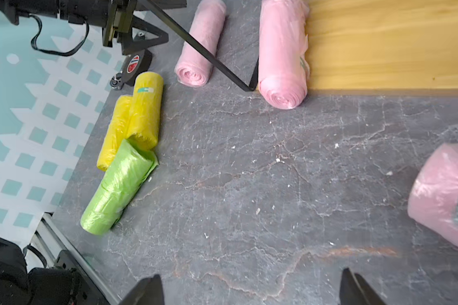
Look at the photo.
1. Tap the yellow roll at 147,96 on its left side, camera view. Does the yellow roll at 147,96 end up farther or closer, relative to the labelled pink roll at 284,69?
Closer
2. After spinning the image half a turn, is the yellow roll at 147,96 on the right-hand side?
Yes
